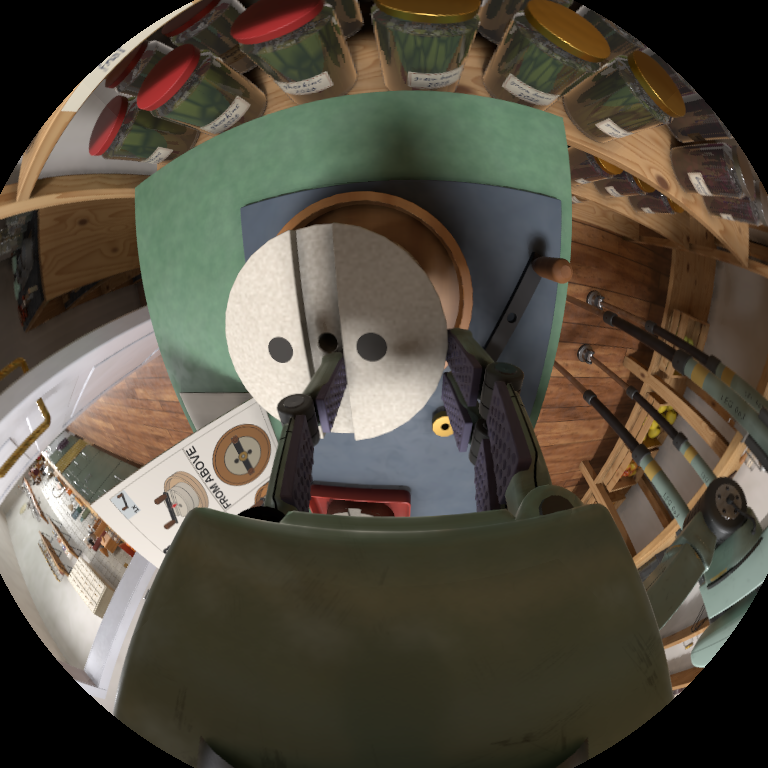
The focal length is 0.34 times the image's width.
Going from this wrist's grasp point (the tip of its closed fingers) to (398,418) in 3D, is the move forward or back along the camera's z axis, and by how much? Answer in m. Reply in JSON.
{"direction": "forward", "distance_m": 0.021}

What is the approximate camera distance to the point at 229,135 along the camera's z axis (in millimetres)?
169

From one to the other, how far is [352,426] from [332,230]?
0.388 feet

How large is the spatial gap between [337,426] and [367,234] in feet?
0.39

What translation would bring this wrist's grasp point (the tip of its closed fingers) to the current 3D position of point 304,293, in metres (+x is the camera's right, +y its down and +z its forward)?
(-0.049, -0.046, -0.003)

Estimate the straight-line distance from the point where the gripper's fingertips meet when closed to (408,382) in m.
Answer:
0.01

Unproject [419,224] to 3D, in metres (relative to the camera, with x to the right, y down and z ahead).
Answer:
(0.033, -0.146, 0.204)

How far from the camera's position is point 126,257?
482mm

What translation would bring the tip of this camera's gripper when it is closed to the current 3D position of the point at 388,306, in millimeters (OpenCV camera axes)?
(-4, -35, -11)

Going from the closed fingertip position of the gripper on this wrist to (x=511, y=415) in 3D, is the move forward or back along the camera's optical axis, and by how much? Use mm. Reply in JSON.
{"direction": "back", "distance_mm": 65}

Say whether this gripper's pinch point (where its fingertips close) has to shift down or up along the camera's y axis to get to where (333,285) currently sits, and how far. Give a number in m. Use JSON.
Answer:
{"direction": "up", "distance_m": 0.049}

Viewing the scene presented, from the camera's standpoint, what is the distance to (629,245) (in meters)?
0.71

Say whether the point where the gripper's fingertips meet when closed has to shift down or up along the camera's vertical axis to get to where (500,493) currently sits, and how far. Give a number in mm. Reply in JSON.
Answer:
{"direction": "down", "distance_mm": 31}

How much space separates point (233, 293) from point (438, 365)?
4.73 inches

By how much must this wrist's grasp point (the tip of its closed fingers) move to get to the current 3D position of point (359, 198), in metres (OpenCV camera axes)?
(-0.027, -0.156, 0.049)

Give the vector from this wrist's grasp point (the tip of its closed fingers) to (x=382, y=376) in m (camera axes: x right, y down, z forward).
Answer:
(-0.007, -0.002, 0.008)

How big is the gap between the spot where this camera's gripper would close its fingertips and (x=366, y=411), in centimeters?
3.2

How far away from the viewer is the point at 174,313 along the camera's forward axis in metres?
0.29

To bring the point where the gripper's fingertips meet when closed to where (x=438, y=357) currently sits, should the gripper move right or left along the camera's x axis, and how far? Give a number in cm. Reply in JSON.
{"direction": "right", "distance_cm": 2.2}

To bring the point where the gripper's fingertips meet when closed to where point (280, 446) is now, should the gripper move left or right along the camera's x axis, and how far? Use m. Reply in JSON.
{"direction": "left", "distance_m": 0.042}
